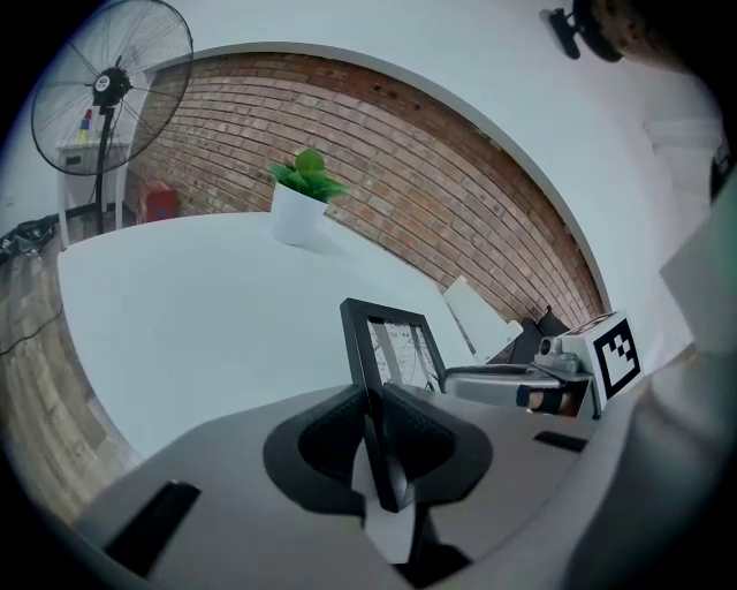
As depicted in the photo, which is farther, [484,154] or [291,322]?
[484,154]

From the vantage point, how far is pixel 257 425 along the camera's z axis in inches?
2.04

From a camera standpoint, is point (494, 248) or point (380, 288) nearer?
point (380, 288)

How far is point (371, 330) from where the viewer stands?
0.13 meters

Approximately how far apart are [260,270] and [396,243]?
2.091ft

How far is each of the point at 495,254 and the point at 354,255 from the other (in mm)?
705

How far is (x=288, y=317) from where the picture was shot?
17.3cm

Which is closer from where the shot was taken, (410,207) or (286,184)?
(286,184)

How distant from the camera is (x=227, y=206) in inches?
28.03

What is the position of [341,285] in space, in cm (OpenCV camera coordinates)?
(-5.0, -1.8, 29.1)

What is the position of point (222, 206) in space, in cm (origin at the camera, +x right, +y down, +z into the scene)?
(-80.1, -48.5, 71.2)

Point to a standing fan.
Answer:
(108, 87)

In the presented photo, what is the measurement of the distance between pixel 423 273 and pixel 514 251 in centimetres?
48.6

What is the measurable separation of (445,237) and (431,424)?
0.79 metres

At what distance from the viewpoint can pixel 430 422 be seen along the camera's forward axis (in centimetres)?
6.2

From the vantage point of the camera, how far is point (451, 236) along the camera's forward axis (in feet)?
2.35

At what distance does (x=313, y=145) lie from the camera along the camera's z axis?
0.59 meters

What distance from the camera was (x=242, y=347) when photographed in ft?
0.39
